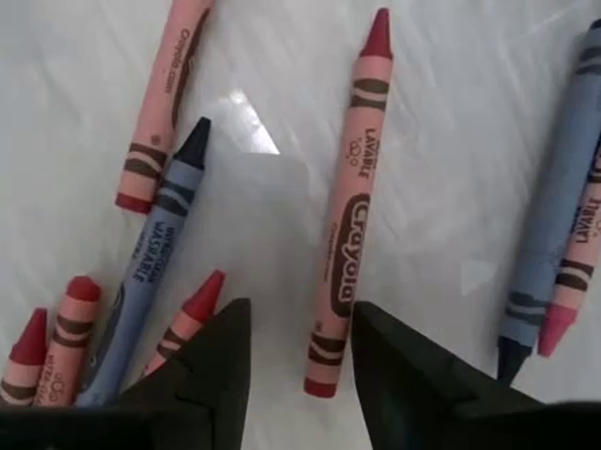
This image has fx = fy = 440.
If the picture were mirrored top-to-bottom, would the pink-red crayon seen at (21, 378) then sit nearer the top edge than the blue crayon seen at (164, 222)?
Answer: Yes.
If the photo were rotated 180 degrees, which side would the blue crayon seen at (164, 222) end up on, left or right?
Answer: Right.
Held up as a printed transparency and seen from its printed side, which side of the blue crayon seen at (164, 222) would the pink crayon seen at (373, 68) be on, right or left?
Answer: Right.
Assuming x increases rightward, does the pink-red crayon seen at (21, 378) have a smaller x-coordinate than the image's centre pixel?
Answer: Yes.
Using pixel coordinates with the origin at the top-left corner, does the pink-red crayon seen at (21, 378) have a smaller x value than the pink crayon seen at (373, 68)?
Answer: Yes.
